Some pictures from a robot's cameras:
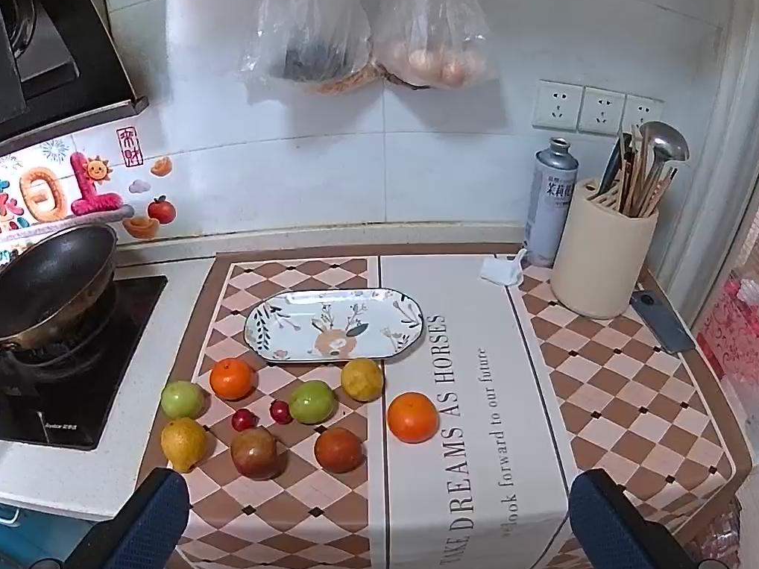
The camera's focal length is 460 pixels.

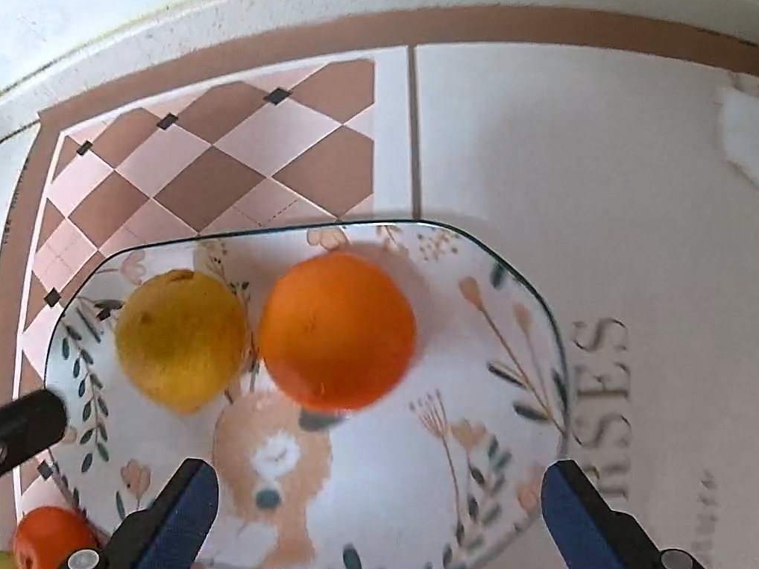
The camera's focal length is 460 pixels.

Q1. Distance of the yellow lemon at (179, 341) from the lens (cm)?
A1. Around 16.7 centimetres.

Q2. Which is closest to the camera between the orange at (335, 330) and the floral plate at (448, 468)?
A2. The orange.

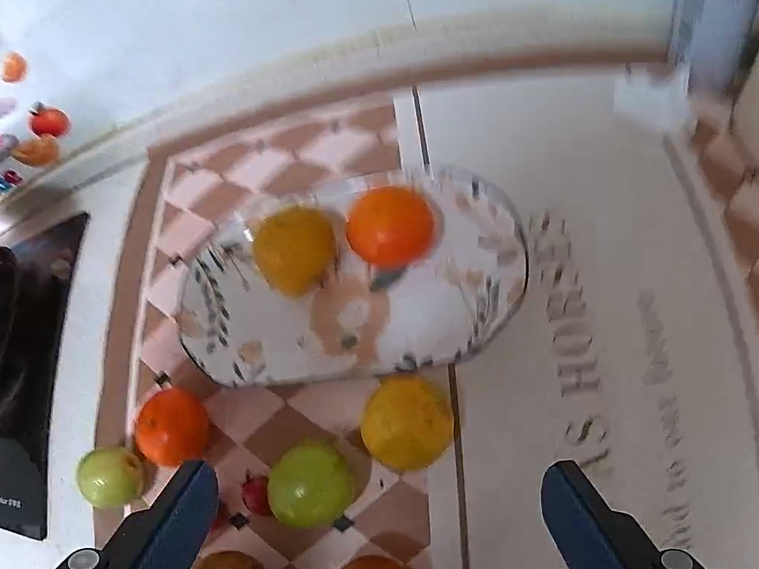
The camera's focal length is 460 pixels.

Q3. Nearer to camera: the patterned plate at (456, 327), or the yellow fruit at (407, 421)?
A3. The yellow fruit.

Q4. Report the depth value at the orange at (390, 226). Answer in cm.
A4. Around 30.4 centimetres.

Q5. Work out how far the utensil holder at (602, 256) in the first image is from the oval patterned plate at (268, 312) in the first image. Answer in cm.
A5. Around 54.5 centimetres.

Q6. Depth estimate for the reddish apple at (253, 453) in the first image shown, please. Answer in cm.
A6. Around 51.6 centimetres.

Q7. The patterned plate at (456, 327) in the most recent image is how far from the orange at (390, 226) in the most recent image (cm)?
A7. Around 8.2 centimetres.

